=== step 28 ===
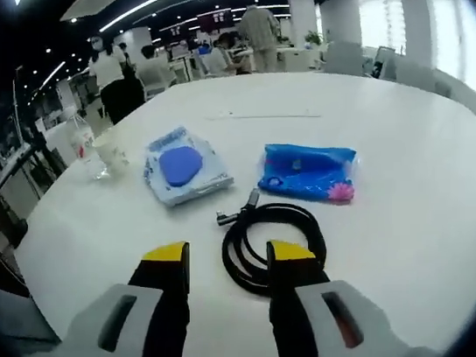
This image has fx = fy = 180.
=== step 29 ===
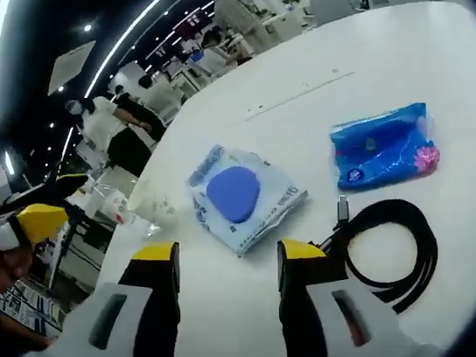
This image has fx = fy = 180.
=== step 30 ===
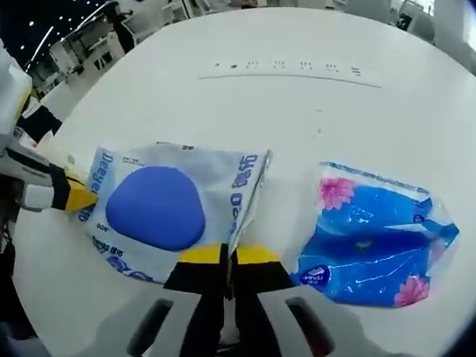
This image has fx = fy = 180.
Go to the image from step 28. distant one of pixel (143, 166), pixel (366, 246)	pixel (143, 166)
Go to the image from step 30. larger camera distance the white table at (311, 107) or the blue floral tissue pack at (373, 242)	the white table
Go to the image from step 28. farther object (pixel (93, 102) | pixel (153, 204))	pixel (93, 102)
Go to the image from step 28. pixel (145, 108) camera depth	70cm
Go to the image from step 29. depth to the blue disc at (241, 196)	25cm
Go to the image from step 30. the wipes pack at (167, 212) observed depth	15cm
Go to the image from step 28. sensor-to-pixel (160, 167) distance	32cm
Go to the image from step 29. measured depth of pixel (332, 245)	14cm
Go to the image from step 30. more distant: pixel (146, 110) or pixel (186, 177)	pixel (146, 110)
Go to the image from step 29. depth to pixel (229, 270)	20cm
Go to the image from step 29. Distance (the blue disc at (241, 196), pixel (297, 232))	9cm
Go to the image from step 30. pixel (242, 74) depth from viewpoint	24cm
